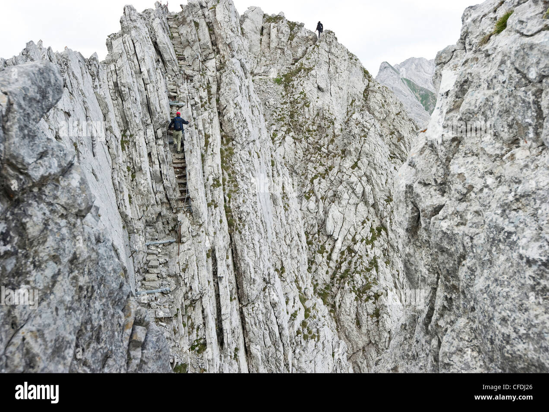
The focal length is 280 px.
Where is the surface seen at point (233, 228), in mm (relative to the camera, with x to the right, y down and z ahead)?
(-3659, 1983, 25523)

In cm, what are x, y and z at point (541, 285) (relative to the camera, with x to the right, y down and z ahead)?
(622, 186, 660)

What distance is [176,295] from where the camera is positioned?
20298 mm

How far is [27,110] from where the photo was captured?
8616mm

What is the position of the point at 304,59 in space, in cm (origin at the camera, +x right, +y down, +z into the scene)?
(457, -2249, 4335)

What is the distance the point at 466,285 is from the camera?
331 inches

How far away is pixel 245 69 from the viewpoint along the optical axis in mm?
33053

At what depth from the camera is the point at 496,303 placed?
24.1ft

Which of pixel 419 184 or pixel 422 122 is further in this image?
pixel 422 122

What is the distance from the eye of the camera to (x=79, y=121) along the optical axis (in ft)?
54.9

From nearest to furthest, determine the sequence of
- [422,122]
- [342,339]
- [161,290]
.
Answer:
[161,290] → [342,339] → [422,122]

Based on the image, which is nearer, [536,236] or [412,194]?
[536,236]

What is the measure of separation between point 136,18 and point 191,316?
25203mm

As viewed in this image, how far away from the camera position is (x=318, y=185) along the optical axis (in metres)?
37.0

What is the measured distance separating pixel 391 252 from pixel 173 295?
25.8 m

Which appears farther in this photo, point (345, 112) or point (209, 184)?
point (345, 112)

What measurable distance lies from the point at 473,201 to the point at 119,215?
19726 millimetres

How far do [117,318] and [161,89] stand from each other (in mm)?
20863

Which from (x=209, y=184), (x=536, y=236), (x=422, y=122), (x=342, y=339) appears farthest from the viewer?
(x=422, y=122)

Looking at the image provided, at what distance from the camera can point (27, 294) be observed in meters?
7.77

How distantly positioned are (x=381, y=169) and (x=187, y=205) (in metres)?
26.2

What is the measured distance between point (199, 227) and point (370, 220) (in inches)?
875

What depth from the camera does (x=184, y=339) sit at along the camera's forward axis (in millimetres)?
19441
